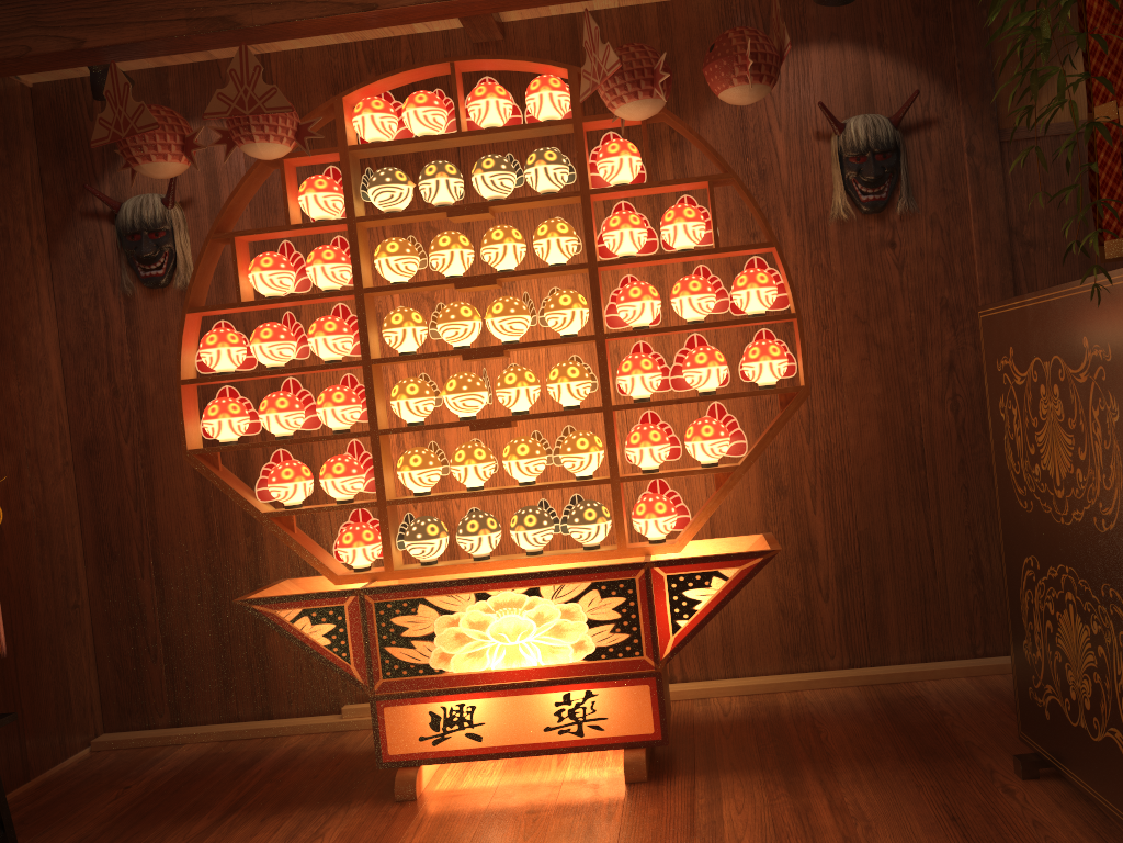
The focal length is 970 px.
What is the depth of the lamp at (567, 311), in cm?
301.1
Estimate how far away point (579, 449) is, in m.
2.946
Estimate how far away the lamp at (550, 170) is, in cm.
300.2
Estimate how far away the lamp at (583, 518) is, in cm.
302.4
